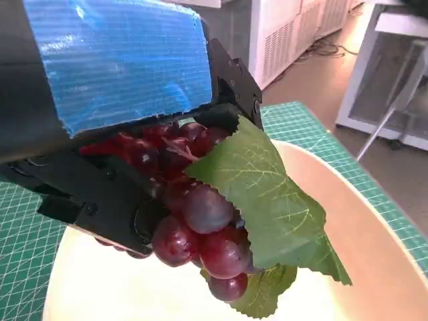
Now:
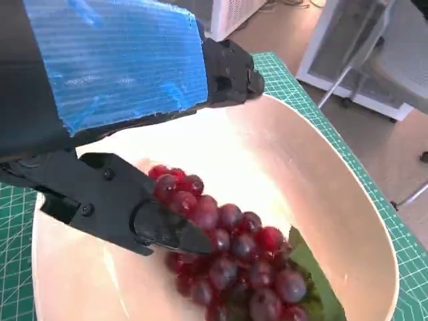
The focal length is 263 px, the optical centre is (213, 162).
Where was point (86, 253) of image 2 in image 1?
[101, 307]
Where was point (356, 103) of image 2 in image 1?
[406, 144]
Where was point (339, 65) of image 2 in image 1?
[382, 107]
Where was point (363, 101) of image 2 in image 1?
[414, 142]
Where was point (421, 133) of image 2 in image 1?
out of view
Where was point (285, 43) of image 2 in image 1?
[323, 90]
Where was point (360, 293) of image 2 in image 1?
out of view
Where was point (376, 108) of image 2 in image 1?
out of view
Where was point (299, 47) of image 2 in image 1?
[338, 92]
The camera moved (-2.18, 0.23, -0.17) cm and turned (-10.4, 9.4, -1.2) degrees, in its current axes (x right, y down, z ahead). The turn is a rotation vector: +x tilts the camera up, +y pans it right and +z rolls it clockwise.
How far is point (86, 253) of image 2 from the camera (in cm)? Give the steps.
Same point in image 1: (101, 307)
Lens distortion: small
Corrected for the turn = (101, 307) rotated by (10.4, -9.4, 1.2) degrees = (55, 256)
Disparity in x = 55 − 86 = -31 px
Pixels from centre = 55 − 213 = -158 px
Depth = (focal length × move right − pixels from centre × move ahead) / disparity = (263 × (-2.18) − (-158) × (-0.17)) / (-31) = (-573.34 − 26.86) / (-31) = -600.2 / (-31) = 19.4 cm
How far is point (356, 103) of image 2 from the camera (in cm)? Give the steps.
Same point in image 1: (406, 144)
Lens distortion: small
Corrected for the turn = (406, 144) rotated by (10.4, -9.4, 1.2) degrees = (351, 102)
Disparity in x = 351 − 356 = -5 px, too small to triangulate
Estimated depth ≈ 145.3 cm
